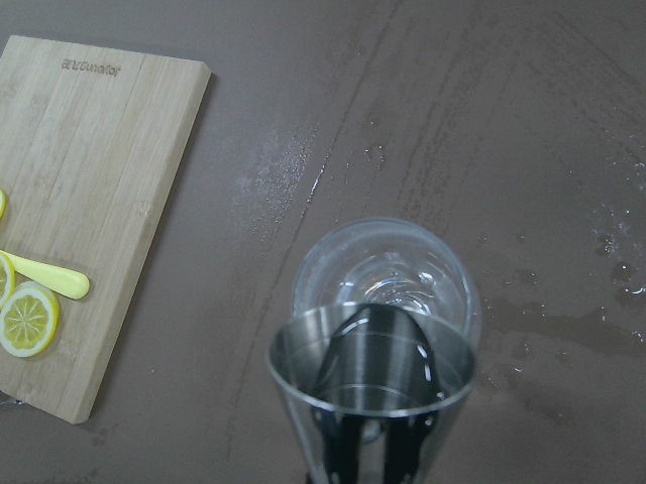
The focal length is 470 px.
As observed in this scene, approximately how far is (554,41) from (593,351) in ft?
0.78

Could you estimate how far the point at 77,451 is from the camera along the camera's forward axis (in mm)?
389

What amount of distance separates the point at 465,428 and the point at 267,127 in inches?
11.28

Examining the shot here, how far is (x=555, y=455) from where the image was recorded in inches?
12.13

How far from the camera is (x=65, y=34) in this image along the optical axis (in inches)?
19.38

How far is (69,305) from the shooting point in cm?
40.0

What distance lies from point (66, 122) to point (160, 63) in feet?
0.35

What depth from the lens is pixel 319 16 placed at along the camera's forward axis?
424mm

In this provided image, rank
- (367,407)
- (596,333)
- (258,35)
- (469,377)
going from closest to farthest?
(469,377) < (367,407) < (596,333) < (258,35)

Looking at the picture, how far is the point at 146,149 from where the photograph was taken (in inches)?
16.43

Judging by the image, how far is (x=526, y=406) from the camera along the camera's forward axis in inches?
12.53

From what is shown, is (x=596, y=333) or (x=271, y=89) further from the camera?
(x=271, y=89)

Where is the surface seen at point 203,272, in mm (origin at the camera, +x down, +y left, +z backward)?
(24, 101, -397)

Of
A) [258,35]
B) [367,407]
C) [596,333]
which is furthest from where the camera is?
[258,35]

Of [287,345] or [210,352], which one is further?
[210,352]

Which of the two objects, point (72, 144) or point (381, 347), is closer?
point (381, 347)

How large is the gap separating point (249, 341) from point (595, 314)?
0.827 ft

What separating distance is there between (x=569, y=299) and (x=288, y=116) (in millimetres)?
265

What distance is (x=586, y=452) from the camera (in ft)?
1.00

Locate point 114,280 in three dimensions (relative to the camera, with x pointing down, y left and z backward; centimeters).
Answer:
(3.0, 17.6, -39.6)

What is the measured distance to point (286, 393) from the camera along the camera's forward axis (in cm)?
15.5

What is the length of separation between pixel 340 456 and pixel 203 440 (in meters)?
0.25

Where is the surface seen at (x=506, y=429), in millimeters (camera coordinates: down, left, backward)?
(125, -124, -318)
